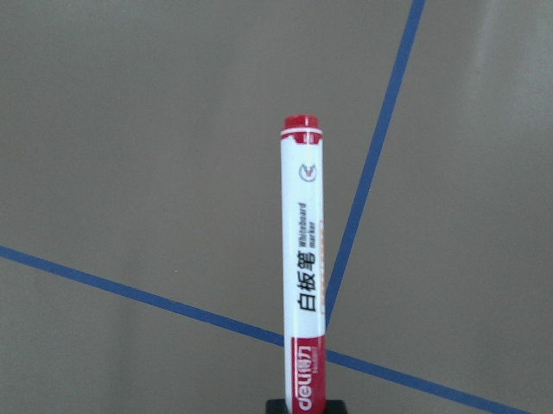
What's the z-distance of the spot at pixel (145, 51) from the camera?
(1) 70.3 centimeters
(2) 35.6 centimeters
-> 2
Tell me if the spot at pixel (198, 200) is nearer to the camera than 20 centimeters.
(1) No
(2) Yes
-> 1
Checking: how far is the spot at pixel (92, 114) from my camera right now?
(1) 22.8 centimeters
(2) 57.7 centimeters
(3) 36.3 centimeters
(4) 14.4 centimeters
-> 3
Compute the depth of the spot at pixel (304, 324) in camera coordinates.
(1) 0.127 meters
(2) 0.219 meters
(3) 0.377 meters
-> 1
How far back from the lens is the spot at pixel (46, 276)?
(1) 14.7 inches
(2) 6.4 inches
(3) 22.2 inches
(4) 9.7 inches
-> 1
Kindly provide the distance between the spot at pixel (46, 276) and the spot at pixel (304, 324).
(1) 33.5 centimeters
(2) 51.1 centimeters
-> 1
